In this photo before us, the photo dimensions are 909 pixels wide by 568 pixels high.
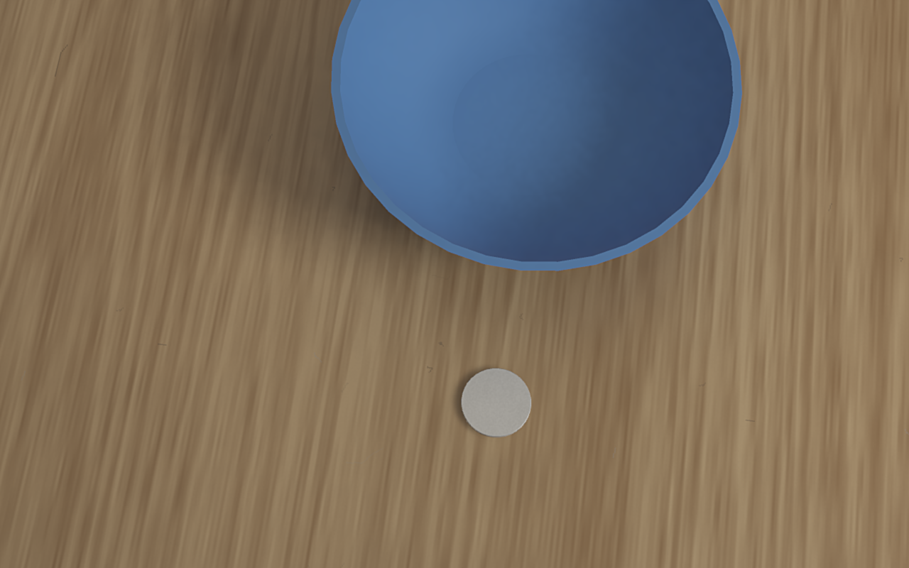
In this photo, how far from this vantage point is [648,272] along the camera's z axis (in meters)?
0.470

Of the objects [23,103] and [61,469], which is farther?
[23,103]

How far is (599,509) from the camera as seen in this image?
1.458ft

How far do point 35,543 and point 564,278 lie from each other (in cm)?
19.9

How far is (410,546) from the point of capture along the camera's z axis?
0.440 meters

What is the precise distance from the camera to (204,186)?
0.478 metres

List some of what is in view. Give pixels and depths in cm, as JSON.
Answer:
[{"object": "coin", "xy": [496, 402], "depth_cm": 45.3}]

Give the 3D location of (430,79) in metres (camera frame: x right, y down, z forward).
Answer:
(-0.009, -0.074, 0.485)

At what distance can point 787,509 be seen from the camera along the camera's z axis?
445mm

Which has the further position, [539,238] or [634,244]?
[539,238]

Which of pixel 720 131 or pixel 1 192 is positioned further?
pixel 1 192

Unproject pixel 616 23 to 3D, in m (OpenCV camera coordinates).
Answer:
(0.059, -0.095, 0.485)

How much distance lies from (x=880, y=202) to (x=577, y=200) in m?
0.109

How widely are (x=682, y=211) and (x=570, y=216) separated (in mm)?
49

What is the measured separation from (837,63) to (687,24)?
0.222ft

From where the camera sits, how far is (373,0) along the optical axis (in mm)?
460

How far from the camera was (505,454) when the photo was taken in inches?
17.71

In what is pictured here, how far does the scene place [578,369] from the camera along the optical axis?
459 mm
